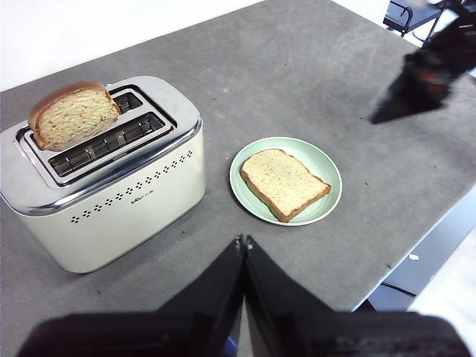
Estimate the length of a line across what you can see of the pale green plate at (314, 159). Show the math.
True size ≈ 20.1 cm
Edge pixels: (230, 181), (341, 181)
Size in the image = 341 - 230 = 111 px
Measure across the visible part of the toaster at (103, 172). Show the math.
True size ≈ 23.4 cm
Edge pixels: (19, 215), (202, 124)
Size in the image = √((202 - 19)² + (215 - 124)²) = 204 px
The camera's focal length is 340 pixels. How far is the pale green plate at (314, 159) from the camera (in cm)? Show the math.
Depth = focal length × true size / size in the image = 340 × 20.1 / 111 = 61.6 cm
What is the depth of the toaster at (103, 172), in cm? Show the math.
Depth = focal length × true size / size in the image = 340 × 23.4 / 204 = 39.0 cm
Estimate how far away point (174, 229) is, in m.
0.549
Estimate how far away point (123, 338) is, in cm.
5.3
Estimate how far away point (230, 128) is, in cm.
70.4
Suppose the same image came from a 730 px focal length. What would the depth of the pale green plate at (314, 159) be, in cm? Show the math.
Depth = focal length × true size / size in the image = 730 × 20.1 / 111 = 132.2 cm
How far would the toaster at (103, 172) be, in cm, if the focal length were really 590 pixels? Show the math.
Depth = focal length × true size / size in the image = 590 × 23.4 / 204 = 67.7 cm
